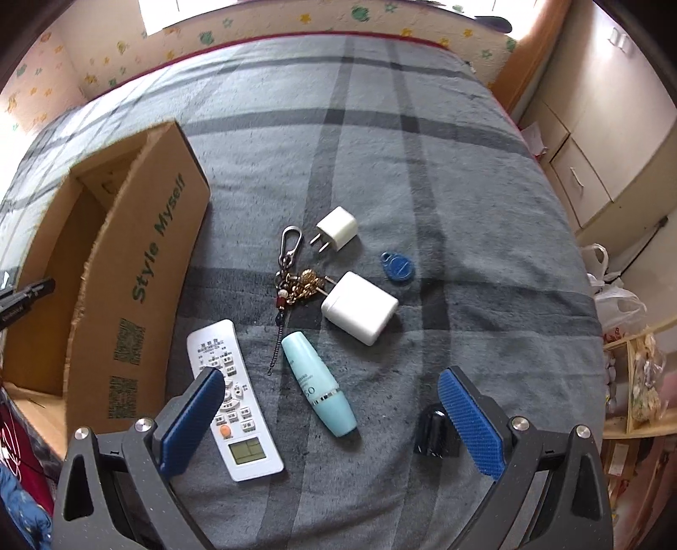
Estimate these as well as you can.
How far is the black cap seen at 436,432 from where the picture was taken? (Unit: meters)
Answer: The depth is 0.163 m.
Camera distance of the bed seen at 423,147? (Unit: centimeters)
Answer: Looks like 30.7 cm.
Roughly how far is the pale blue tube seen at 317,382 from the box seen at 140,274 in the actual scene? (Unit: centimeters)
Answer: It's about 16.5 cm.
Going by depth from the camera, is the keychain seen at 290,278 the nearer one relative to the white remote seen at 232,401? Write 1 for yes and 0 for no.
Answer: 0
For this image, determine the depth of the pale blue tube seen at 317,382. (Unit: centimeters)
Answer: Estimated at 18.2 cm.
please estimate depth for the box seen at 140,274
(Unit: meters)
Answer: About 0.167 m from the camera.
